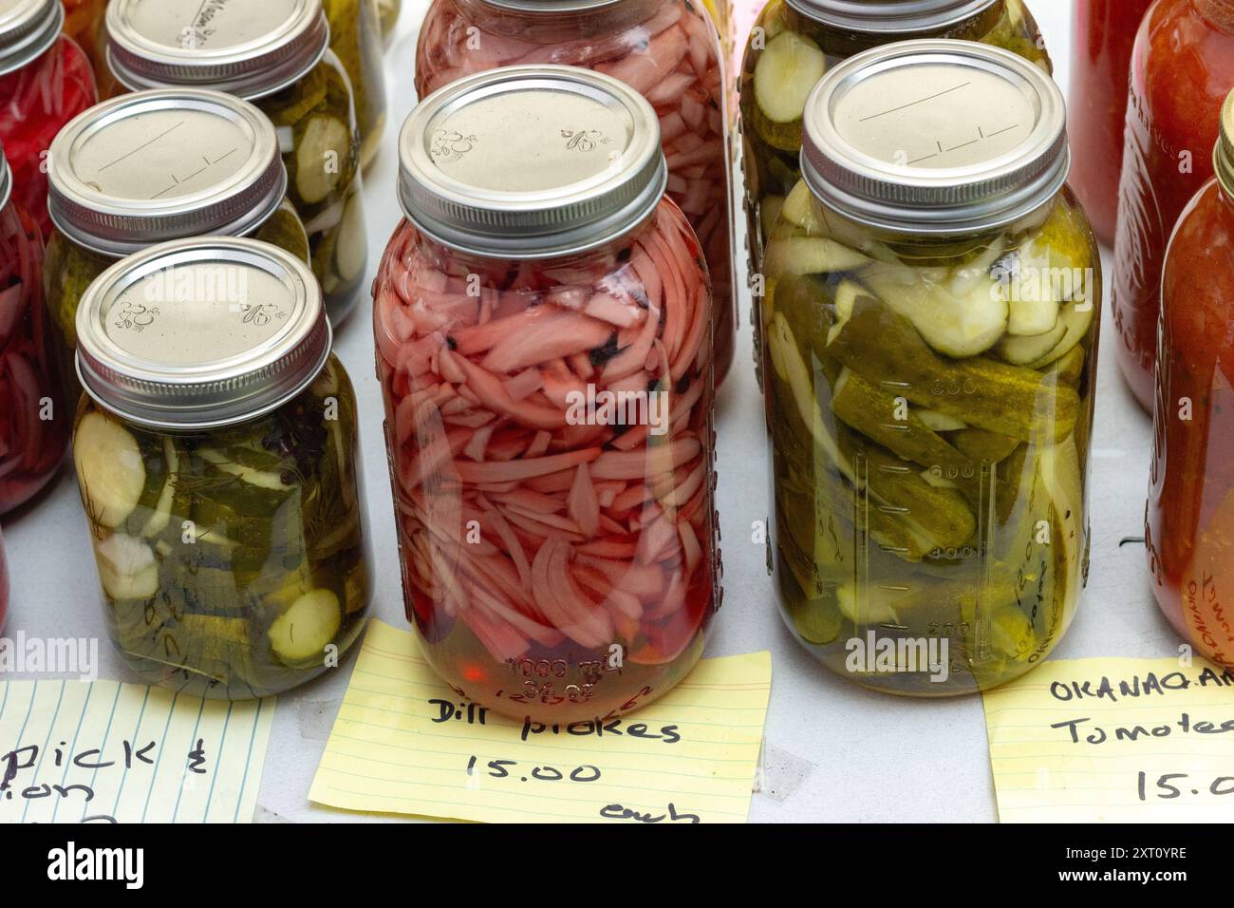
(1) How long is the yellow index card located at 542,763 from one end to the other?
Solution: 12.8 cm
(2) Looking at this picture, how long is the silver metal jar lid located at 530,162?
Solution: 7.3 cm
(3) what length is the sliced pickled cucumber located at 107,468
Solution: 3.3 cm
